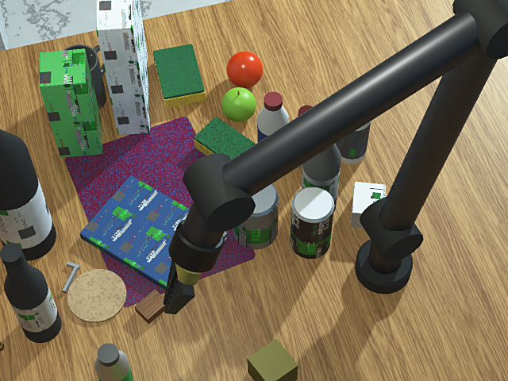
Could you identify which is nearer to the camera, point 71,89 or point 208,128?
point 71,89

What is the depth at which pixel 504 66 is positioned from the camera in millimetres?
1826

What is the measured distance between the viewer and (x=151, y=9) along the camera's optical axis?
3.11 m

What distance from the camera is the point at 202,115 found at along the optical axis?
1770 mm

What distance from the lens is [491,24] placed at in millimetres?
1115

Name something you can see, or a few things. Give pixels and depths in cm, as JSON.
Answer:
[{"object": "coaster", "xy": [97, 295], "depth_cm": 156.7}, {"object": "sponge", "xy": [178, 75], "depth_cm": 178.0}]

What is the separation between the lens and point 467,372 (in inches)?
58.89

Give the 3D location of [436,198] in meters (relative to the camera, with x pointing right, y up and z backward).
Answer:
(0.308, -0.014, -1.668)

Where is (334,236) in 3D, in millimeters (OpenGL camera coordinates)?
(133, -77, -1629)

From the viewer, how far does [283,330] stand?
1537mm

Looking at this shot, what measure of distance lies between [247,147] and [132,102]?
21.0cm

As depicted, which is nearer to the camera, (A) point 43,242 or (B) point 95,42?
(A) point 43,242

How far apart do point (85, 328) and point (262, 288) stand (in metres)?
0.29

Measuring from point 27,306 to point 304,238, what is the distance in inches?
17.17

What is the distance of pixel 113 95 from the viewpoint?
1.65 m

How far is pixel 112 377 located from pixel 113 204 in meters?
0.35

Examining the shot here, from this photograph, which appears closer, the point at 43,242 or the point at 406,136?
the point at 43,242

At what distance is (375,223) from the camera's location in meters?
1.46
